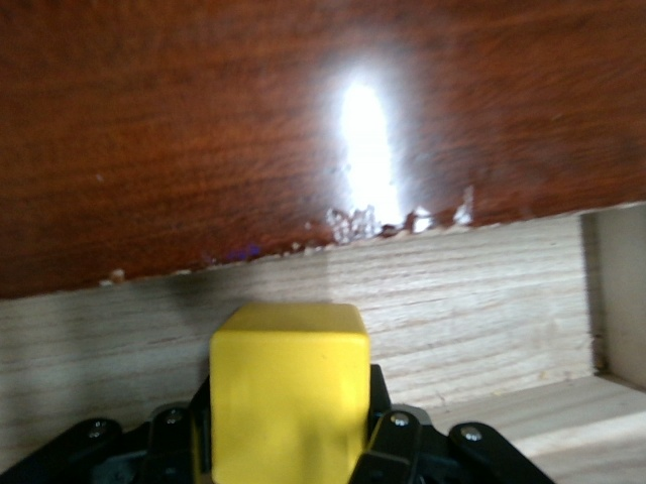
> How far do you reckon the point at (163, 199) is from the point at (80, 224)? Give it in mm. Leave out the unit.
20
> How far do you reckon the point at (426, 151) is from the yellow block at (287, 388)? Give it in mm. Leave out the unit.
83
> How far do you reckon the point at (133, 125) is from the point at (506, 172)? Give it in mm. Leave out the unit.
98
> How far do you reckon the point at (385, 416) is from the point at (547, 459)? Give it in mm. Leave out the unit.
94
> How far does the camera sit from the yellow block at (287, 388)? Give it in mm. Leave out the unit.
124
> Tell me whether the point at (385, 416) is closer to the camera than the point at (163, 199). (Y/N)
N.
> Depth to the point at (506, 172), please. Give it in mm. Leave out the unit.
107
